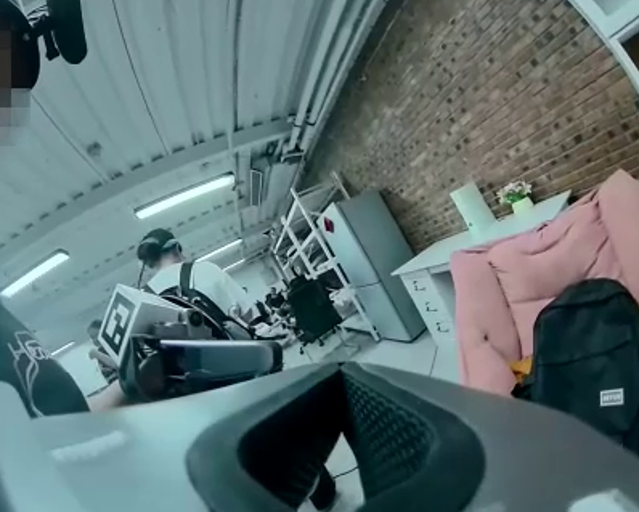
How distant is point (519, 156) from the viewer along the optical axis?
1.117 meters

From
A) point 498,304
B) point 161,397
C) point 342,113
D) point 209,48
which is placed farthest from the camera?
point 342,113

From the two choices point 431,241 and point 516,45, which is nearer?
point 516,45

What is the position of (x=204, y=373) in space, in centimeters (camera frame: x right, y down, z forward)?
(-10.3, 10.4, 19.7)

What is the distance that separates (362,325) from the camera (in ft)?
9.705

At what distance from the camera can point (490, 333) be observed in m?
0.575

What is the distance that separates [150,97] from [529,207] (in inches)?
111.21

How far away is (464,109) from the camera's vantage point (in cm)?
127.0

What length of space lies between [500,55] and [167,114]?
2559mm

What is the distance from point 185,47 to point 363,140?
5.766ft

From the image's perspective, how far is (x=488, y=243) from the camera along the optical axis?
2.320 feet

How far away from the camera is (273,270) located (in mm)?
4709

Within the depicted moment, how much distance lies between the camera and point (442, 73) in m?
1.251

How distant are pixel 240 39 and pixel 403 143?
1588 mm

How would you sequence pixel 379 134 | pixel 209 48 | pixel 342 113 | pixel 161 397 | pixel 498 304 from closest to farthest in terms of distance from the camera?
1. pixel 161 397
2. pixel 498 304
3. pixel 209 48
4. pixel 379 134
5. pixel 342 113

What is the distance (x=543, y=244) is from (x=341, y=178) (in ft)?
8.526

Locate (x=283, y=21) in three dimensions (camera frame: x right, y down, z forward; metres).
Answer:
(-0.325, -1.859, 1.459)

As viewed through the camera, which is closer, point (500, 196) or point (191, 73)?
point (500, 196)

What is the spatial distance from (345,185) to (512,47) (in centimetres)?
223.2

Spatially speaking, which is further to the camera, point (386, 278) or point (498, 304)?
point (386, 278)

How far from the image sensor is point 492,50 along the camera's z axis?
91.6 cm

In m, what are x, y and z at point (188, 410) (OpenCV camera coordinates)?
(-0.042, 0.050, 0.067)

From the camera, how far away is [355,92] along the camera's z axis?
2.009 metres
